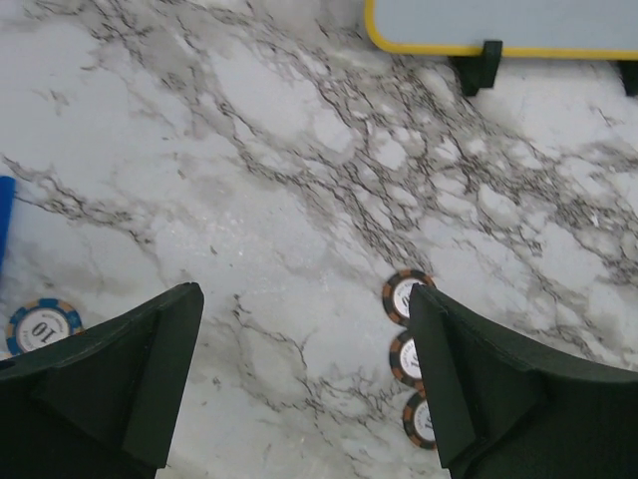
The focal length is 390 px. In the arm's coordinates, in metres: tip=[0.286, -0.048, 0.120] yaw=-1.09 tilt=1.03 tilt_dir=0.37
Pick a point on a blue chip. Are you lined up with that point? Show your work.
Blue chip: pixel (47, 319)
Going straight down, the gripper lands at: (280, 298)
Gap right in the picture: about -0.139 m
Gap up in the picture: about -0.013 m
Picture right, in the arm's axes = (cos(yaw), sin(yaw)) = (cos(-1.09), sin(-1.09)) = (0.462, -0.887)
Picture up, in the arm's axes = (-sin(yaw), cos(yaw)) = (0.887, 0.462)
Move = gap right * picture right + gap up * picture up = -0.139 * (0.462, -0.887) + (-0.013) * (0.887, 0.462) = (-0.076, 0.117) m
Goal = tip + move = (0.286, -0.048) + (-0.076, 0.117) = (0.210, 0.069) m
Distance to move = sqrt((-0.076)^2 + 0.117^2) = 0.140 m
Lined up (within 0.02 m)? 0.140 >= 0.02, so no
